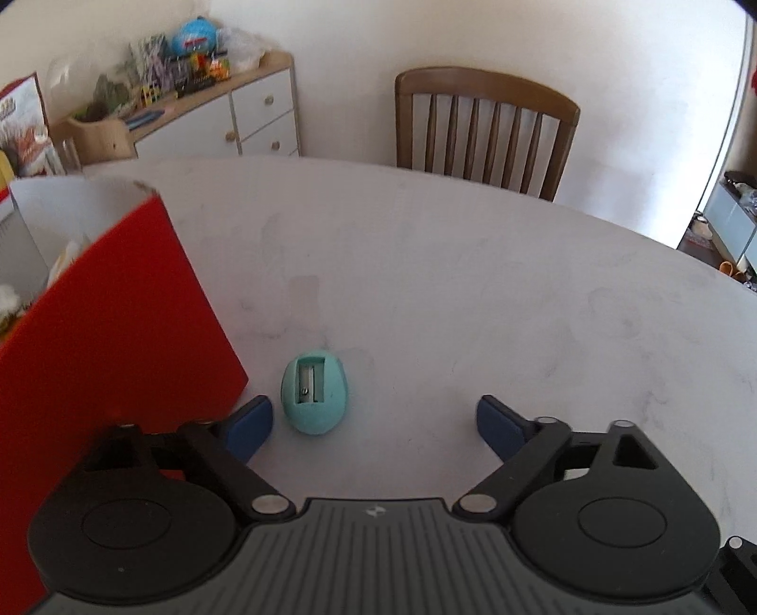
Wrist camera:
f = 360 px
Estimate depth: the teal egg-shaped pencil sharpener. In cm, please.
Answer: ~15.1 centimeters
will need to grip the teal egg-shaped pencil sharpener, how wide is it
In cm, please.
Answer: ~3.0 centimeters
